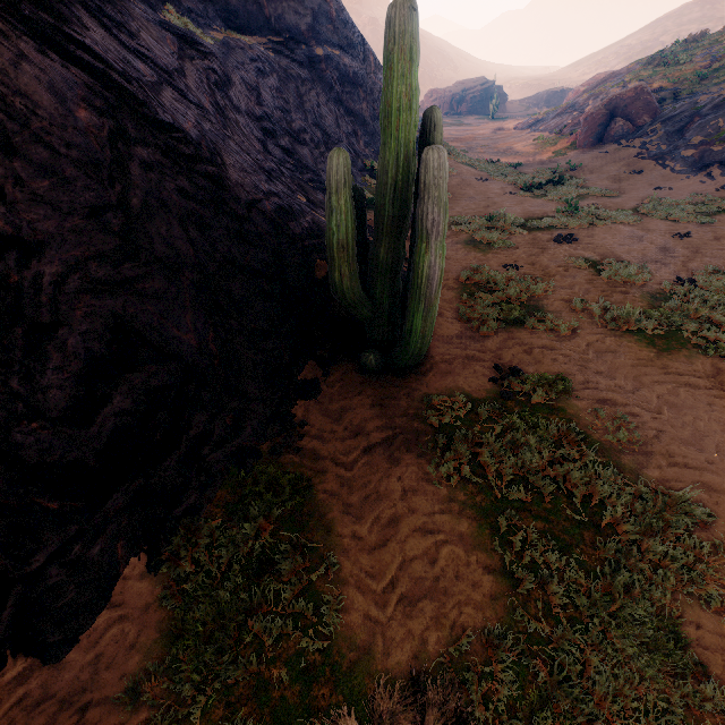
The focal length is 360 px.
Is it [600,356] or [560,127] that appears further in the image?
[560,127]

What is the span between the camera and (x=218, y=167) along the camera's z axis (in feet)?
18.1

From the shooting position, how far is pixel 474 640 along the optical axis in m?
2.83

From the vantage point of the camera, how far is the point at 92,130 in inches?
142

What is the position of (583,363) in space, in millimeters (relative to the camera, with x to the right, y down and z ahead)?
(3525, 9, 5770)

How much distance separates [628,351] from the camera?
19.7 ft

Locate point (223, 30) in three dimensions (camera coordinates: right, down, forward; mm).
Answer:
(-4947, -11852, 12922)

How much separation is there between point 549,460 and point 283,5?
69.2 feet

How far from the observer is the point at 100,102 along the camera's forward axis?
12.6 ft

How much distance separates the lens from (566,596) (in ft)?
10.2

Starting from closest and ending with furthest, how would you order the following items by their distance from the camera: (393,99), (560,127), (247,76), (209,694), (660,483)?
1. (209,694)
2. (393,99)
3. (660,483)
4. (247,76)
5. (560,127)

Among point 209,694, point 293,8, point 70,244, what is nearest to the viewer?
point 209,694

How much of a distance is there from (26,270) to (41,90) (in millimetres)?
1710

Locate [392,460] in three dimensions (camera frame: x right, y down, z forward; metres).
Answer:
(0.35, 1.13, 4.17)

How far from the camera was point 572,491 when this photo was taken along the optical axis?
3.93 m

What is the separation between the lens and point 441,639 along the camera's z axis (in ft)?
9.21

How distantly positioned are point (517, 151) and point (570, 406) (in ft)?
84.6

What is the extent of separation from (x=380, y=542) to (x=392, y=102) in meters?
4.32

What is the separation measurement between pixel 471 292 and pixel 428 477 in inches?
197

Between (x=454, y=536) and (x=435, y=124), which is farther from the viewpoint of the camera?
(x=435, y=124)

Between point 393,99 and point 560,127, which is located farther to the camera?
point 560,127

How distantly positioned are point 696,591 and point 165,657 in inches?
173

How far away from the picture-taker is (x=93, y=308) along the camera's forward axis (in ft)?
11.0
